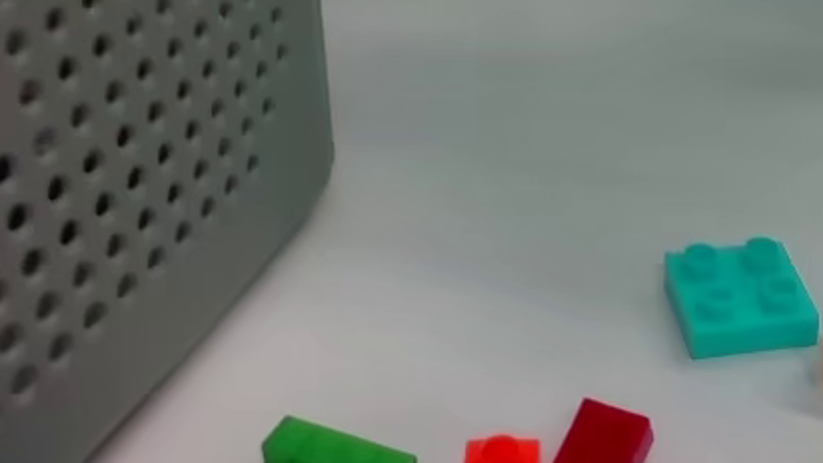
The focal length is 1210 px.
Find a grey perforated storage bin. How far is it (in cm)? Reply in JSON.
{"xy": [150, 118], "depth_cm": 26.0}
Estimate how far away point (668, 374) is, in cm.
29.0
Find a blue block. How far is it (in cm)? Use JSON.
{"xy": [740, 300], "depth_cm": 29.9}
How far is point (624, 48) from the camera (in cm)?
43.7
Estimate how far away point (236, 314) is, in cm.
31.1
